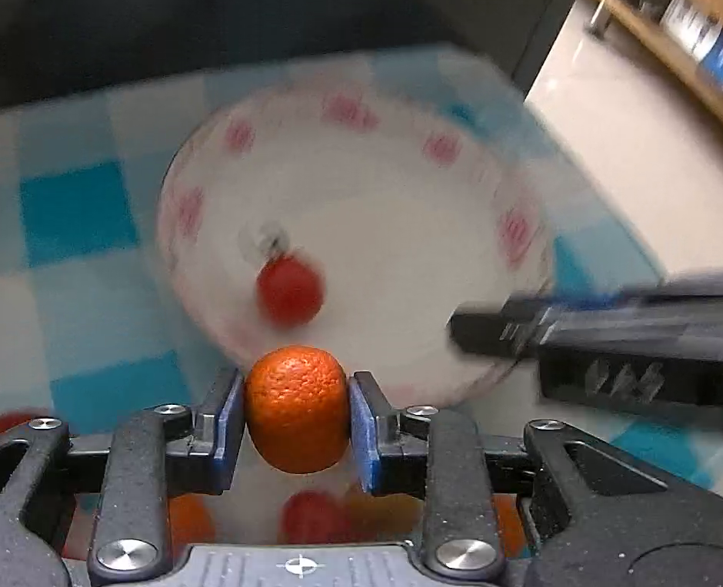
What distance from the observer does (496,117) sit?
378mm

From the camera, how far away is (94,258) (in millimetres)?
246

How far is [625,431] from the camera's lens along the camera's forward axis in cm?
26.9

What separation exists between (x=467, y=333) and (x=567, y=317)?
0.04 metres

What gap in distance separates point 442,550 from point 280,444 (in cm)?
8.1

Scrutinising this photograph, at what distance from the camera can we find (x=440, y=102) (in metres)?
0.37

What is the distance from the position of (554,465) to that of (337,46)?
12.84 inches

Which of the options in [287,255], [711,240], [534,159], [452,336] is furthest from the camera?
[711,240]

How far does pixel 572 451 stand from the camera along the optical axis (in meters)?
0.10

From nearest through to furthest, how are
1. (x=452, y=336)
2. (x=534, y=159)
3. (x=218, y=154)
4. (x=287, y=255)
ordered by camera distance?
1. (x=452, y=336)
2. (x=287, y=255)
3. (x=218, y=154)
4. (x=534, y=159)

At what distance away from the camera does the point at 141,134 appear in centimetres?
28.9

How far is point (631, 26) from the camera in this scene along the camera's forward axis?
1109 millimetres

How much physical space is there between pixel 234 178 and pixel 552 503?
0.755 feet

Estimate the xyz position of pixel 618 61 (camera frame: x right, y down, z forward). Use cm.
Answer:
(63.6, -54.2, 121.1)

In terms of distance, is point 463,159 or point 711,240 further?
point 711,240

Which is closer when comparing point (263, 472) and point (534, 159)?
point (263, 472)

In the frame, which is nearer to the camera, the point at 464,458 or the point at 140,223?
the point at 464,458

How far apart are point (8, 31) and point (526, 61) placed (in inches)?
15.51

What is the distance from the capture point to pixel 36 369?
21.0cm

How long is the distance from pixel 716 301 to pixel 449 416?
133 mm

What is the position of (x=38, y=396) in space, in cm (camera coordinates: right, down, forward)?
(-12.9, 4.4, 20.5)

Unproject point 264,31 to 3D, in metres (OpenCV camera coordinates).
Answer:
(-0.055, -0.155, 0.313)

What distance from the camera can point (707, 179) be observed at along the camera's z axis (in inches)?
40.26
